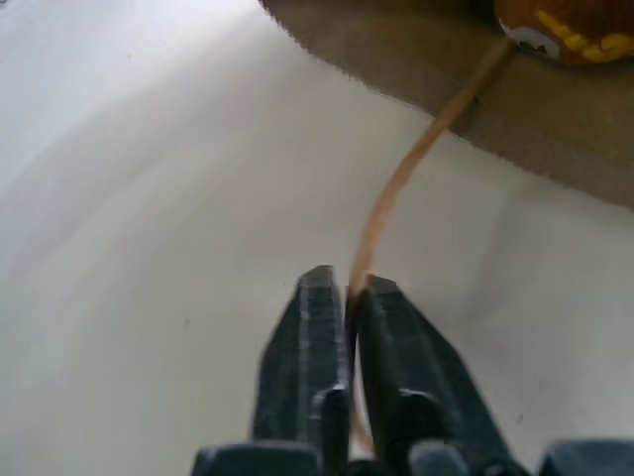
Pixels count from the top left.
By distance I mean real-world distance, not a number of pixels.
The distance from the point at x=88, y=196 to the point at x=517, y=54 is 8.4 in.
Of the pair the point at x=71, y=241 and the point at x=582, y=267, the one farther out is the point at x=71, y=241.
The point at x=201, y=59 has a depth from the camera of 9.0 in.
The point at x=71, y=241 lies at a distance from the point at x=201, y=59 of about 5.0 in.
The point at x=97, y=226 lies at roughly 7.9 in from the camera.
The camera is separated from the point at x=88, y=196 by 8.5 in.
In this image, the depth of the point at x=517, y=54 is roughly 5.0 in.
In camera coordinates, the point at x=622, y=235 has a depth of 4.2 in.
